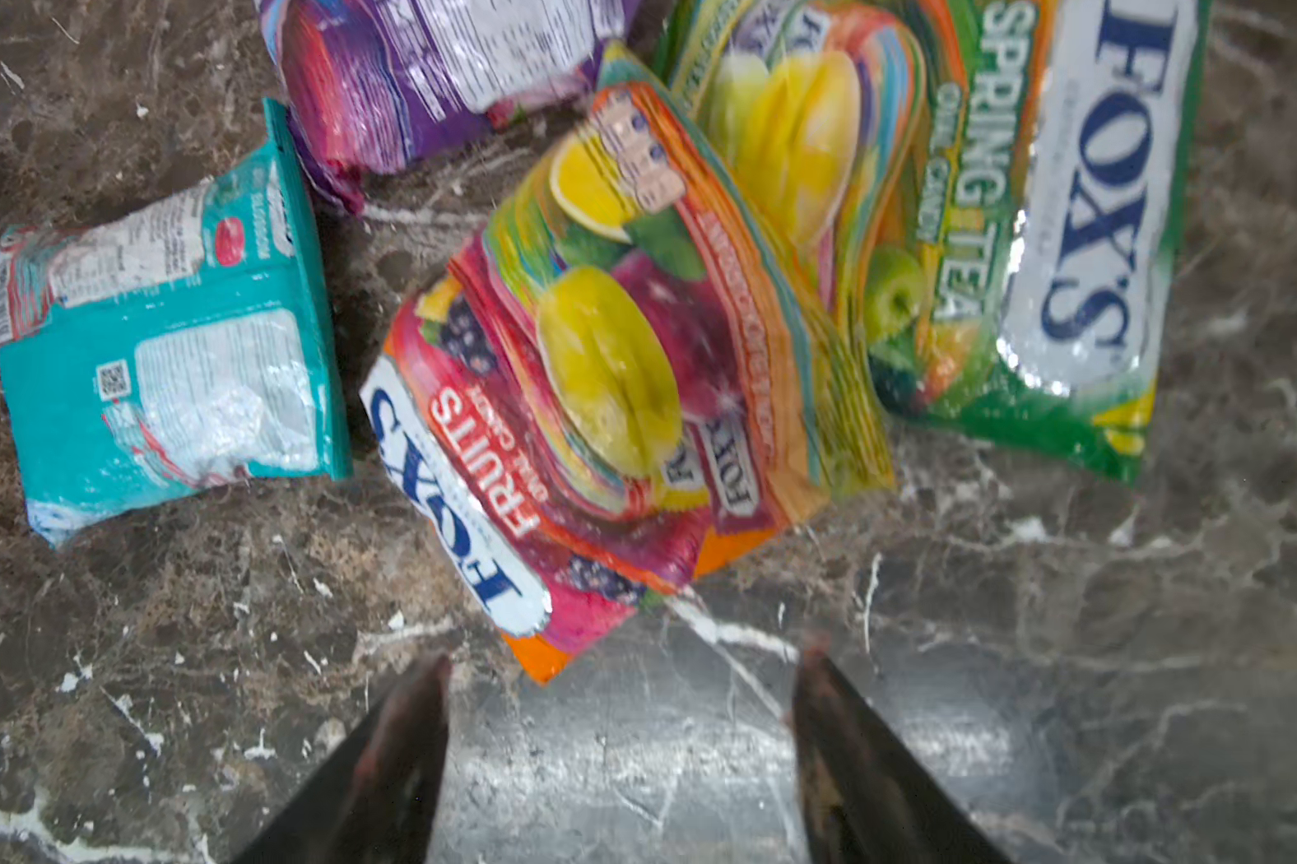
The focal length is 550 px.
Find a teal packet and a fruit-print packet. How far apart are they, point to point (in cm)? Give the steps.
Teal packet: at (161, 318), depth: about 20.4 cm
Fruit-print packet: at (616, 397), depth: about 14.4 cm
Gap across the image: about 17.1 cm
Depth gap = 20.4 - 14.4 = 6.0 cm
Distance = sqrt(gap across the image^2 + depth gap^2) = sqrt(17.1^2 + 6.0^2) = 18.1 cm
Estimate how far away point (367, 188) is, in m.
0.219
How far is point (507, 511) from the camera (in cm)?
15.9
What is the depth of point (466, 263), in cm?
16.2
